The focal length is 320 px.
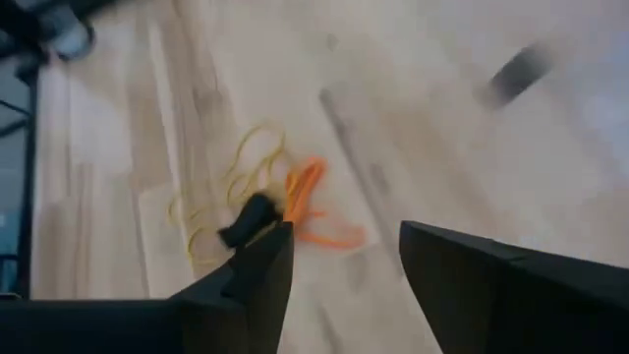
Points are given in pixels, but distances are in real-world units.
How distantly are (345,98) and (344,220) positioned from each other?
0.12 m

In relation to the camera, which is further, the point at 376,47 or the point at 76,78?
the point at 76,78

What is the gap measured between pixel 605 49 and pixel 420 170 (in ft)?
0.62

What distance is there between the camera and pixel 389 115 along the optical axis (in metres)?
0.30

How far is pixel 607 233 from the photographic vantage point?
0.737 ft

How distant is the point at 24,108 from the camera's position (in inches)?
17.94

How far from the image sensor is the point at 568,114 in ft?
0.85

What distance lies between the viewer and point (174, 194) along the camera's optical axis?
333mm

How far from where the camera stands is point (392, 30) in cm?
33.7

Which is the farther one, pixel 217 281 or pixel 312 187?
pixel 312 187

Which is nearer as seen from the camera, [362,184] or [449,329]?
[449,329]

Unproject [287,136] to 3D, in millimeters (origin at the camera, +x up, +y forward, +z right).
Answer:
(43, 323, -29)

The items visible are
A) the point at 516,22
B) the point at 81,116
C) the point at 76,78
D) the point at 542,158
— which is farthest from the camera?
the point at 76,78

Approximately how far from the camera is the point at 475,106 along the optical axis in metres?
0.28

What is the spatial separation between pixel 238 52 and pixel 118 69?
0.600ft

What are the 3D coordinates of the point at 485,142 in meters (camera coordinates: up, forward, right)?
(0.031, 0.270, 0.144)

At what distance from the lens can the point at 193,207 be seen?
0.32 metres

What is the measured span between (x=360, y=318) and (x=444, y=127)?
0.584 feet

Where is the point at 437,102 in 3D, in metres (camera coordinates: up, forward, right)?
(0.070, 0.294, 0.113)

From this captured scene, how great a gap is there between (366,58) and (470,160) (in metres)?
0.15

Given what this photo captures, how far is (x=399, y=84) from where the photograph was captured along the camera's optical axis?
1.021 feet

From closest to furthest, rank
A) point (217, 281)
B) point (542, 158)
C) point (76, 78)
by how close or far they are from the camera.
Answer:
point (217, 281) → point (542, 158) → point (76, 78)

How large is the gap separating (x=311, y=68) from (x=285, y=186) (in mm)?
138
